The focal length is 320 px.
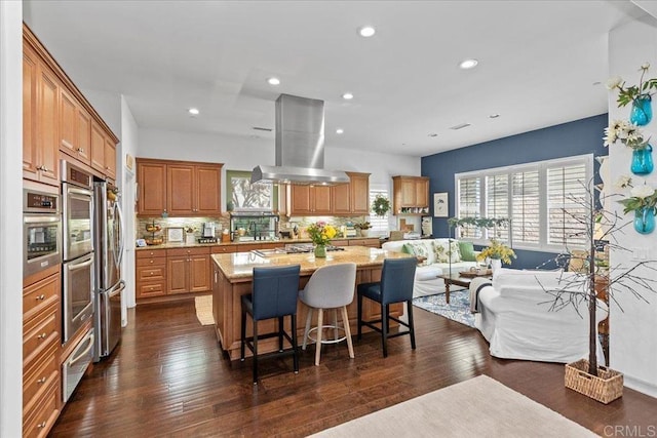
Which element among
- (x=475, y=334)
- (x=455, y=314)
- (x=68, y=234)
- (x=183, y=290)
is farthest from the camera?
(x=183, y=290)

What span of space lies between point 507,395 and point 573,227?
164 inches

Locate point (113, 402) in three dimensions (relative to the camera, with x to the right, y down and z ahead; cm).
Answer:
(-166, 142, 250)

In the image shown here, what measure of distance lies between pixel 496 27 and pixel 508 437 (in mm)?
3071

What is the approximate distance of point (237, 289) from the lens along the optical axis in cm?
324

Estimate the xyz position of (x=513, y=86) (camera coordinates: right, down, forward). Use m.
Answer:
(2.25, -1.61, 3.94)

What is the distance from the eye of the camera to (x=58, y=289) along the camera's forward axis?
7.25 feet

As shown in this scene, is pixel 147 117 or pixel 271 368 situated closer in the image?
pixel 271 368

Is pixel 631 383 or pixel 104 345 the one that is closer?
pixel 631 383

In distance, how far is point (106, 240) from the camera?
3094 mm

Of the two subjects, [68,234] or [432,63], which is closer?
[68,234]

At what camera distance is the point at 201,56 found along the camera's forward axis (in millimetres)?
3184

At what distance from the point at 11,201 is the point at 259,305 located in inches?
75.5

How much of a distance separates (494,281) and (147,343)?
12.5 ft

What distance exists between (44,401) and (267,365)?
1.63 metres

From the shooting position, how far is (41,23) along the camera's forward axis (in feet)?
8.60

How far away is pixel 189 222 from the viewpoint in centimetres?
615

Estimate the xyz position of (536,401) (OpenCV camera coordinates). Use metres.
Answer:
(1.58, 1.39, 2.47)

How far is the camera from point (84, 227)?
8.86ft

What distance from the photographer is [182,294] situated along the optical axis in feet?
18.1

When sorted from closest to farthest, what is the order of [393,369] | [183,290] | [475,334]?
[393,369] < [475,334] < [183,290]

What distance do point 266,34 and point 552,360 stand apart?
3.98 m

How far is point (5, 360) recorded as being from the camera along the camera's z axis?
43.7 inches
